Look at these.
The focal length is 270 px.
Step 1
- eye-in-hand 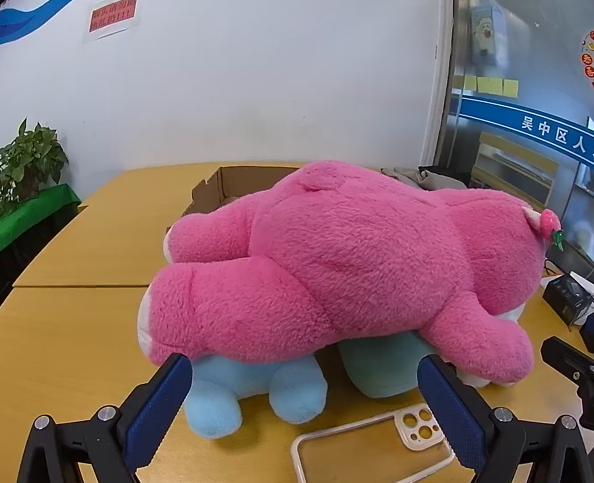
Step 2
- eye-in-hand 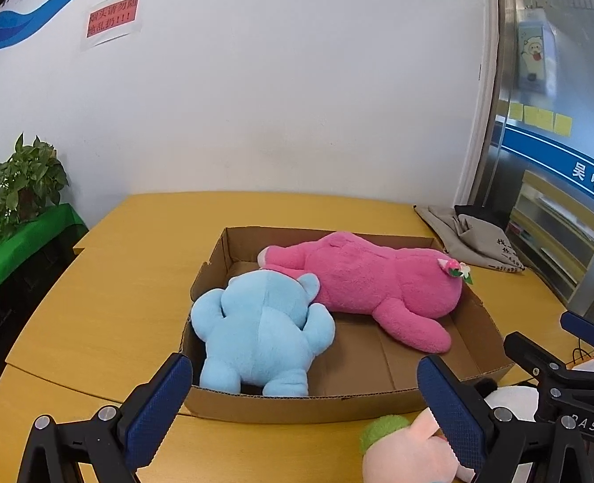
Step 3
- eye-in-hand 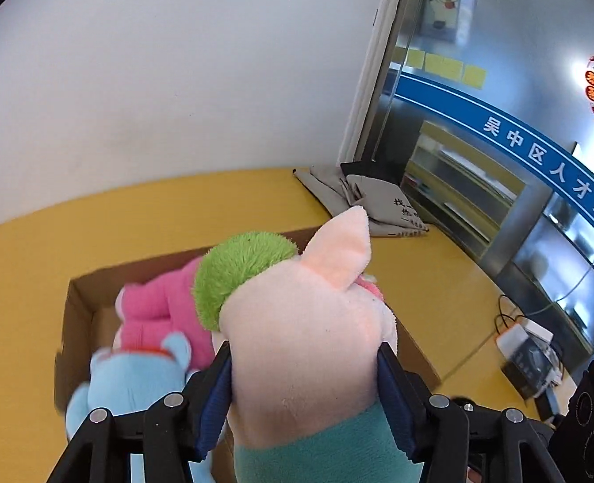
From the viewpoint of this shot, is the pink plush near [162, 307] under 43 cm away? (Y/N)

Y

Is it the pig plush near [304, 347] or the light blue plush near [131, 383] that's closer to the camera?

The pig plush

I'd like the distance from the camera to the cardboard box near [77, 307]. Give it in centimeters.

Approximately 29.9 cm

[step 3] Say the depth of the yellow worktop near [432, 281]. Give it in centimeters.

Approximately 58.6 cm

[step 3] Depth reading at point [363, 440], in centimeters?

Approximately 7.9 cm

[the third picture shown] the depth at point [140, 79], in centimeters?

Approximately 52.9 cm

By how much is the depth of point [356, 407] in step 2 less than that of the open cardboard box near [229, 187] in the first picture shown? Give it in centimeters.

40.3 cm

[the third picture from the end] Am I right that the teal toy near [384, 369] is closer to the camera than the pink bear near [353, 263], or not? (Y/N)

N

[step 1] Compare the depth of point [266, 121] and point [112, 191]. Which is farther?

Point [266, 121]

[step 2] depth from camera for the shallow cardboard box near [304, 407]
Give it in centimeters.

Approximately 23.8 cm

